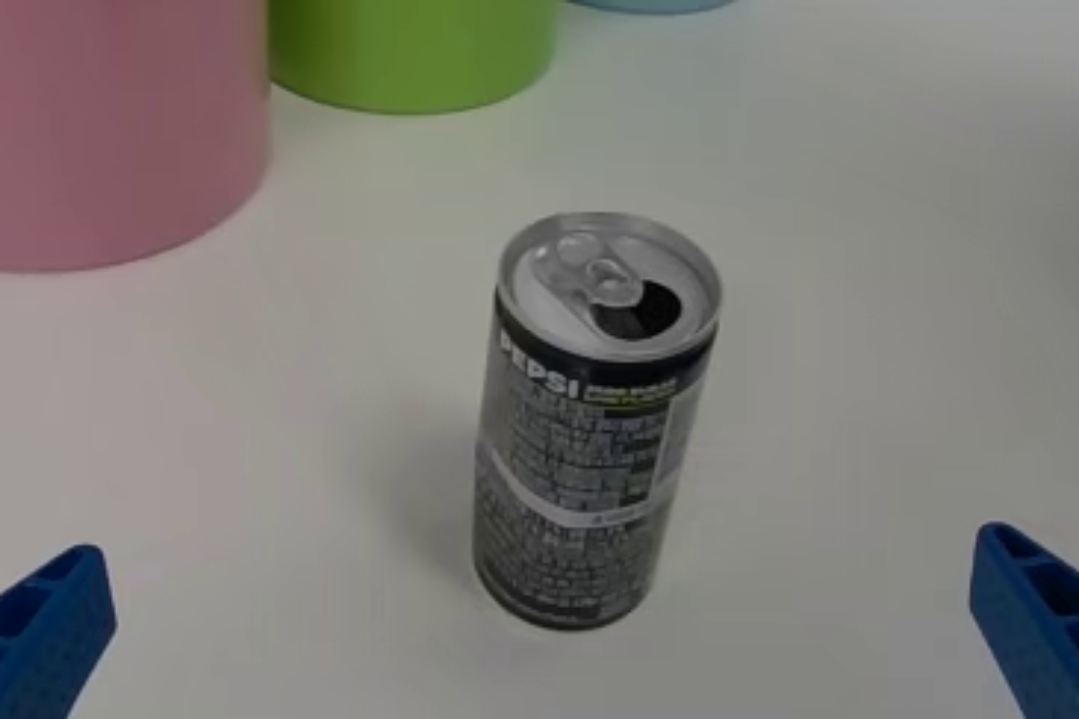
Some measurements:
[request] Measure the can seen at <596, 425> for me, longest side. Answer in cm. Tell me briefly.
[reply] Approximately 11.0 centimeters.
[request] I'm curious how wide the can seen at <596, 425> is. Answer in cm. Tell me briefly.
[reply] Probably around 5.1 centimeters.
